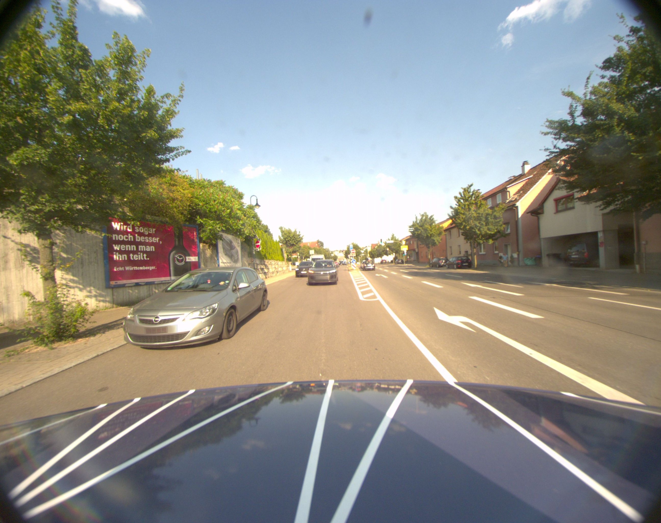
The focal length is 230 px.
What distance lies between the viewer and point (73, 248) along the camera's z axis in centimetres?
783

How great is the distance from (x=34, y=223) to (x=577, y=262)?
25.7 m

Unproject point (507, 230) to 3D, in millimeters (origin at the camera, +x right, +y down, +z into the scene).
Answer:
(18245, -3479, 24117)

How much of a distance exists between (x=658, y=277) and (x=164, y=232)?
23903 mm

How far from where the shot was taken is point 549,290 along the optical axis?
10.8 m

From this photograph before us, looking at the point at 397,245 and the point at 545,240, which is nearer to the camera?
the point at 545,240

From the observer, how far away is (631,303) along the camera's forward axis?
7.59 meters

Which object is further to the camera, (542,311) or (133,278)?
(133,278)

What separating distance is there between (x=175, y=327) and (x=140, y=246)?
7.93m

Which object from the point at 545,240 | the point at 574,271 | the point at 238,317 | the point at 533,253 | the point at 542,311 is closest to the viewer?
the point at 238,317

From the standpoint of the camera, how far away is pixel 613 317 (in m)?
6.00

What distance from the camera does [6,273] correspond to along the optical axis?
657 cm

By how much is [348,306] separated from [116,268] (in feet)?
29.2

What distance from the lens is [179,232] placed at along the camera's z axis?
1108 centimetres

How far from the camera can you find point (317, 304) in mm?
8997

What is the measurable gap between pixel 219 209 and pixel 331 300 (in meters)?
6.71

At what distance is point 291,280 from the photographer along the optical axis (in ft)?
66.8

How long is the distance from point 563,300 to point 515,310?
3.16 meters

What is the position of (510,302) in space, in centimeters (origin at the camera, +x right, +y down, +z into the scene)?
(632, 137, 822)

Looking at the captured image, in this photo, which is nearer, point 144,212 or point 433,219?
point 144,212

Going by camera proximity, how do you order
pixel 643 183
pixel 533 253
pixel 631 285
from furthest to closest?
1. pixel 533 253
2. pixel 631 285
3. pixel 643 183

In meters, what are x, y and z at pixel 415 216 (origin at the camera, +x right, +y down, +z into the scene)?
(13.74, -7.86, 38.19)

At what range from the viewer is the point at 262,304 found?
7.44 metres
